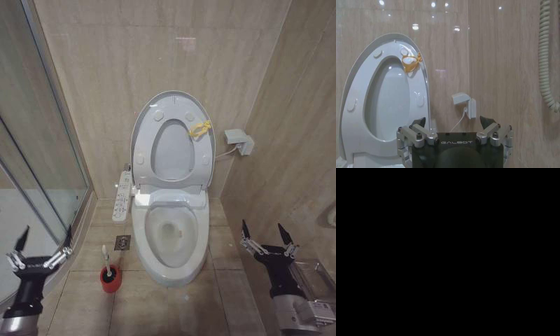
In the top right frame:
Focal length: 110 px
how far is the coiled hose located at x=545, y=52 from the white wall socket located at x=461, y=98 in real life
55.1 centimeters

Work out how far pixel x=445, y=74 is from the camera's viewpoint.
86.6 centimeters

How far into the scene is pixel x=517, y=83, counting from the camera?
35.4 centimeters

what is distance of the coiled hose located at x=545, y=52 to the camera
26.3 centimeters

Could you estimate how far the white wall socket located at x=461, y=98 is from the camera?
78.1 centimeters

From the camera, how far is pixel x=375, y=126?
52.6 centimeters

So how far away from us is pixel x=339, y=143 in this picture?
46.4 centimeters

